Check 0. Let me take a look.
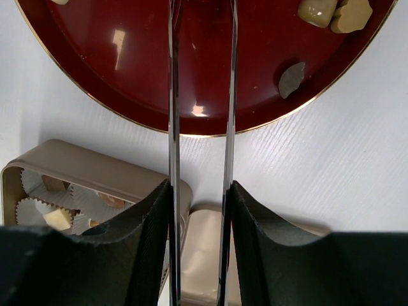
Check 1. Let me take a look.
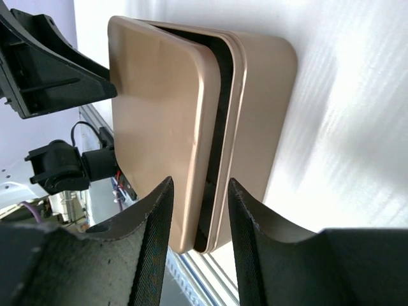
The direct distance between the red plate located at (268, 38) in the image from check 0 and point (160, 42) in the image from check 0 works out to 3.7 inches.
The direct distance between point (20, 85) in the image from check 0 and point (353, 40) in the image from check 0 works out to 12.3 inches.
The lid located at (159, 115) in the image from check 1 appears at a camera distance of 7.5 inches.
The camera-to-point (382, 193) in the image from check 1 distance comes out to 5.8 inches.
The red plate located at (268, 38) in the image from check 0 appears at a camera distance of 8.4 inches.
